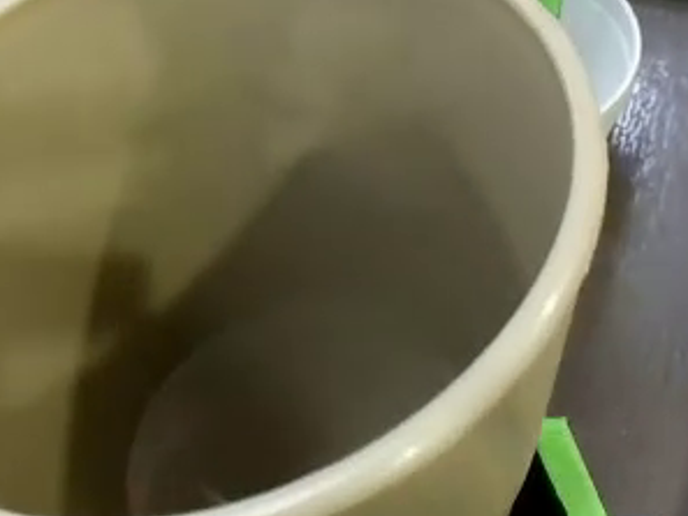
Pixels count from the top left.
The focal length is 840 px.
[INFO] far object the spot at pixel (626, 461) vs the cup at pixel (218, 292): The spot at pixel (626, 461).
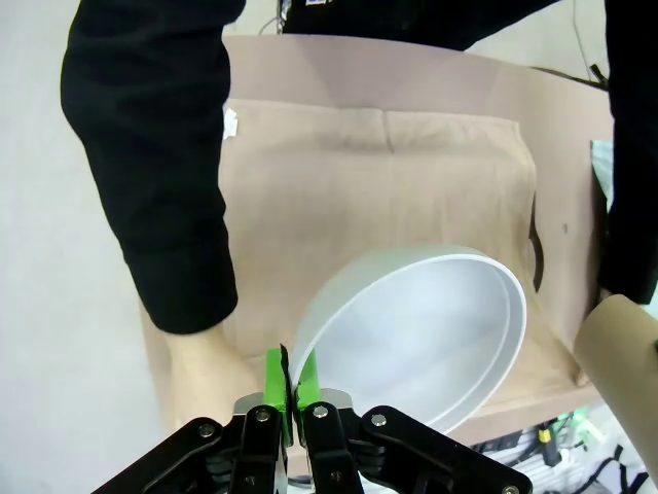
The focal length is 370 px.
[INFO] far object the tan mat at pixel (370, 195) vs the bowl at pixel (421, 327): The tan mat.
